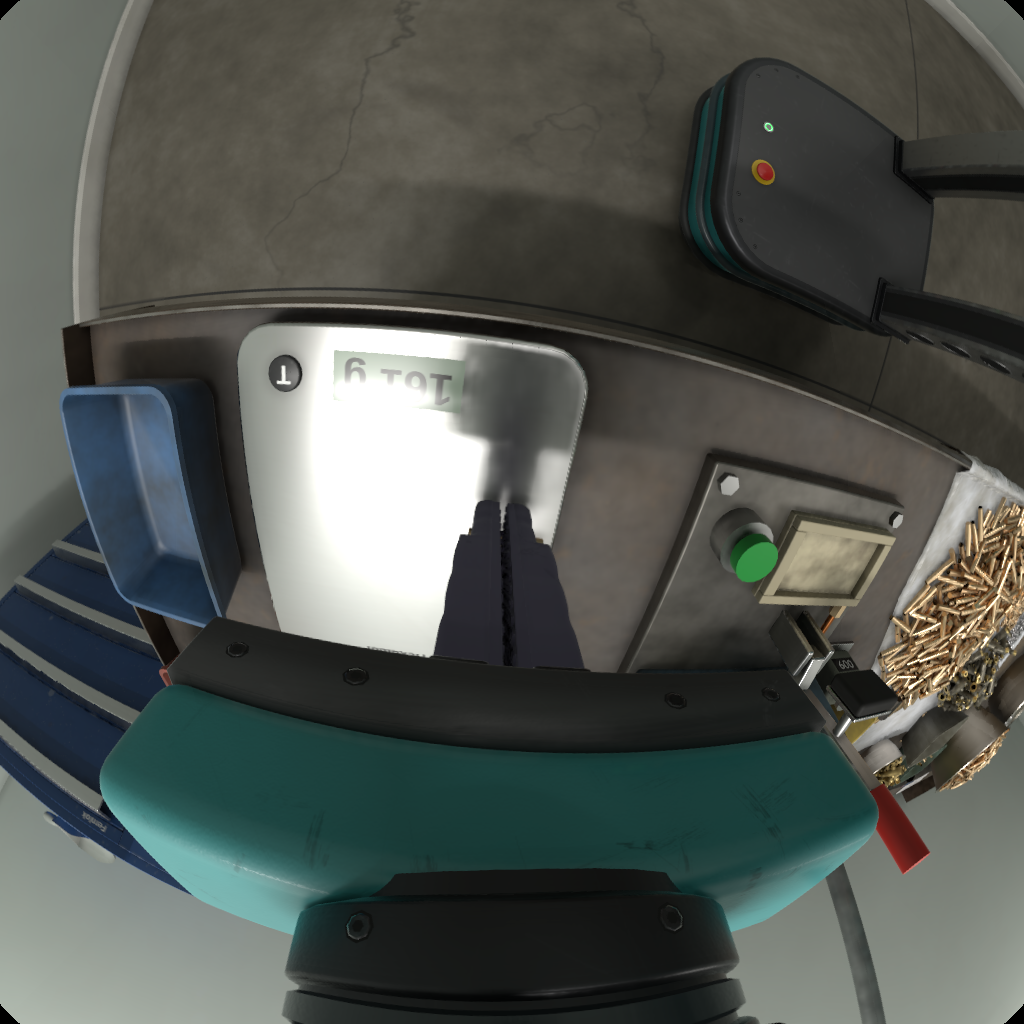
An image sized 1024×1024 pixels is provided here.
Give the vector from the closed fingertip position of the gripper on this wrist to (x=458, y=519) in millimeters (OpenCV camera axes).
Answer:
(-21, -3, 5)

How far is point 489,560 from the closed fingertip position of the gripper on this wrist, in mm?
67

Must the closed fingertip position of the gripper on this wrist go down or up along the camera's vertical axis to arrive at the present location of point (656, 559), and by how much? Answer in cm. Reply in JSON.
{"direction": "down", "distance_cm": 2.2}

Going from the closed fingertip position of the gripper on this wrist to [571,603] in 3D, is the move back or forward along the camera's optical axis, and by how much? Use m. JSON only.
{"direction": "forward", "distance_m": 0.058}

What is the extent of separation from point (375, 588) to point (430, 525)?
0.187 feet

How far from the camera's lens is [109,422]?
0.589ft

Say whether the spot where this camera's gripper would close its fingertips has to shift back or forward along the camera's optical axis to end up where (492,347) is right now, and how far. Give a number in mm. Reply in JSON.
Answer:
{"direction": "back", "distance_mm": 37}

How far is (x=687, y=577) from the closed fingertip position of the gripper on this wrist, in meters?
0.119

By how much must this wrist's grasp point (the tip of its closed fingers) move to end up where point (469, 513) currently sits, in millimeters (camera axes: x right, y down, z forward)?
(-15, -6, 4)

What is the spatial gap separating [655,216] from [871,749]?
1.110 m

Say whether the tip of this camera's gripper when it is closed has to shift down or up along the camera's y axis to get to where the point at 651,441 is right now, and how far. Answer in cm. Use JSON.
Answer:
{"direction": "up", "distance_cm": 4.3}

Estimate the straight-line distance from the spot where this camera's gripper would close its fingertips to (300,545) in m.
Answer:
0.116

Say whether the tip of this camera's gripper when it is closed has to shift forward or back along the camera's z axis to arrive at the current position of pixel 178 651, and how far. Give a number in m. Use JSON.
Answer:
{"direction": "forward", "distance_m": 0.098}

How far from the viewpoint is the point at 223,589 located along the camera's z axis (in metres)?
0.216

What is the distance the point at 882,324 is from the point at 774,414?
0.777 meters

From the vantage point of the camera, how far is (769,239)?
0.531 meters

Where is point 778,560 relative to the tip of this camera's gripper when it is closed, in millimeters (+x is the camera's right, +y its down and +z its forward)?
(166, 23, 14)

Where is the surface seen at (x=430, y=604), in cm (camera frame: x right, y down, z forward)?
(-4.7, 5.4, 24.2)

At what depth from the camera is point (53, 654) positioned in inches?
16.54

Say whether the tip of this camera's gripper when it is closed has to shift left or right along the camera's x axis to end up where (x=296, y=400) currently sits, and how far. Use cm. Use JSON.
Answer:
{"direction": "left", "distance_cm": 9.6}
